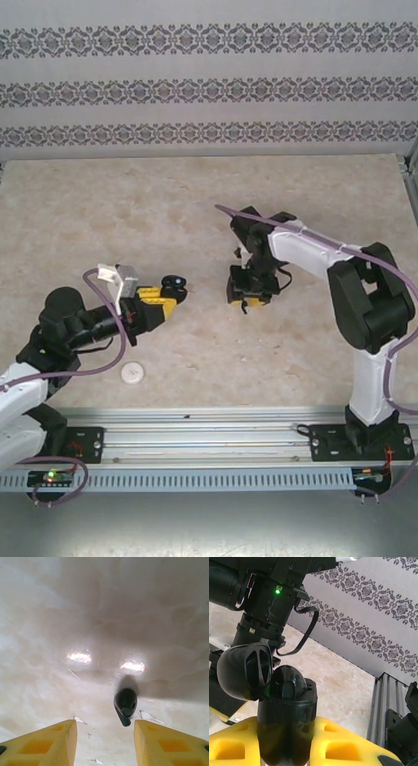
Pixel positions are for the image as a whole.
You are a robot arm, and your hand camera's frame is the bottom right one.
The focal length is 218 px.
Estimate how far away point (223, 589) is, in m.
0.240
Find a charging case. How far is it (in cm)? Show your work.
Location: (287, 722)
Edge pixels: (257, 714), (314, 722)
Apparent span = sqrt((314 - 257)**2 + (722 - 714)**2) = 58 px
Actual span ~ 1.9 cm
Depth = focal length * actual span / apparent span = 218 * 1.9 / 58 = 7.1 cm
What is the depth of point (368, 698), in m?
0.561
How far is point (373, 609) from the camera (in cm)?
68.7
